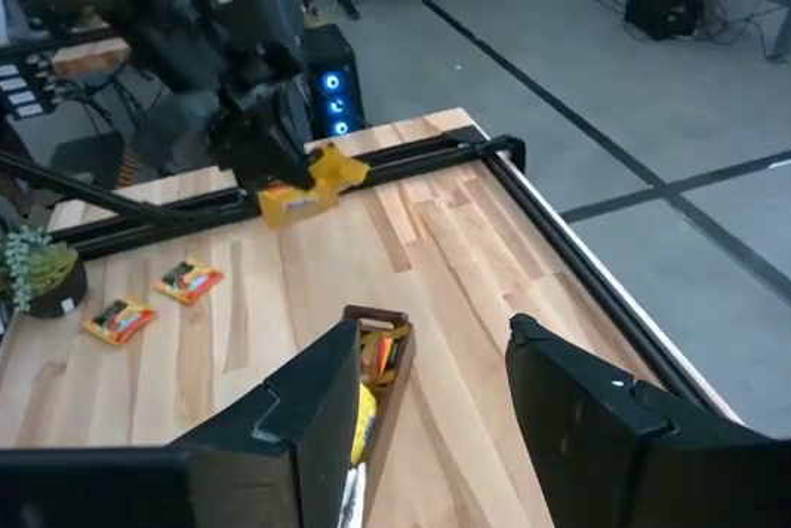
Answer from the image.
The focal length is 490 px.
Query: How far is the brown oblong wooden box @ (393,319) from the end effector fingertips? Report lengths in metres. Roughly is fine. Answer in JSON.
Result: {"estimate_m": 0.40}
